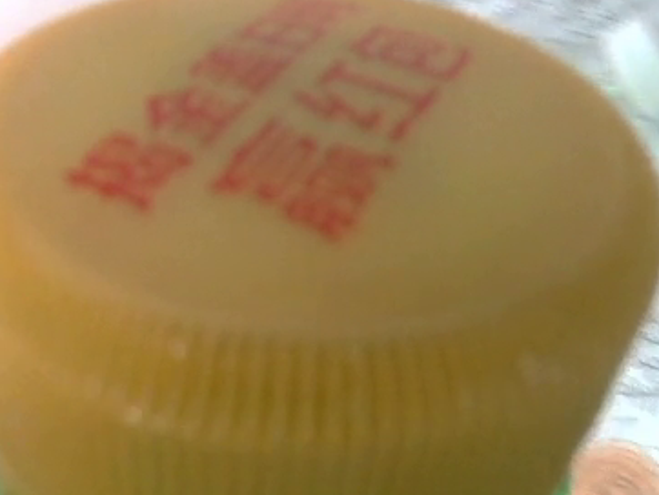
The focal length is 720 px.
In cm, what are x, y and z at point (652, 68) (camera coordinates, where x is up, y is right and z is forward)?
(6.8, 12.2, 29.5)

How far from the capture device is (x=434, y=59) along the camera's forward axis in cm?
6.5

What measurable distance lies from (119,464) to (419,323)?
2.1 cm

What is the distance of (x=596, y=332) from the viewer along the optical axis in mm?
50

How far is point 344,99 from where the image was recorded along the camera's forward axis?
5.9 cm

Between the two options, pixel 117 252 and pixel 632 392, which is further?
pixel 632 392

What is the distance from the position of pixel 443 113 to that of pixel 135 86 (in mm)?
25

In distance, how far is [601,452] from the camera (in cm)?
30.6

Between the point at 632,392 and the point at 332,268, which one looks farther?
the point at 632,392

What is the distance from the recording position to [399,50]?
0.065m

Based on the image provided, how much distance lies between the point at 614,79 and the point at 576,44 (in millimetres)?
30

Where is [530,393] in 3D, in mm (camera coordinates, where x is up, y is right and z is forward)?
(-9, 13, 48)

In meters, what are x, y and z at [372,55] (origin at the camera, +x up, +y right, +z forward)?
(0.017, 0.003, 0.064)

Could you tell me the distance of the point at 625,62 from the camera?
0.980ft

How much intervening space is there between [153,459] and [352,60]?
0.122 feet

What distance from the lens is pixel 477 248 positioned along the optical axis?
5.1 cm

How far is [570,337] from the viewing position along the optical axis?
0.049 metres

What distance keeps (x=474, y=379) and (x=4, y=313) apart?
3.1cm

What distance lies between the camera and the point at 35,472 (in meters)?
0.048

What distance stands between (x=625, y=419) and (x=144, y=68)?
0.959 ft

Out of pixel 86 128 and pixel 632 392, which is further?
pixel 632 392
